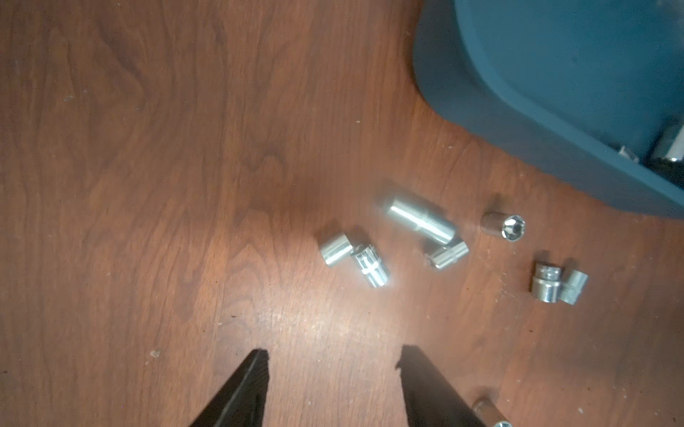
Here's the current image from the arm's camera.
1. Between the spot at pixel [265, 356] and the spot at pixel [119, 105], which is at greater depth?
the spot at pixel [119, 105]
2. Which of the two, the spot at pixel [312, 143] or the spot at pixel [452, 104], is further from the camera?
the spot at pixel [312, 143]
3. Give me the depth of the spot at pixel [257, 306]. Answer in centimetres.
16.8 centimeters
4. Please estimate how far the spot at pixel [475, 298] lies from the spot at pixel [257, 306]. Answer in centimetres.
16.6 centimeters
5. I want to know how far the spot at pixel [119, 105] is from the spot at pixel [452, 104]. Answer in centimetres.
19.4 centimeters
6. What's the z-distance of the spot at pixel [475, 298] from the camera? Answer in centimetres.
18.8 centimeters
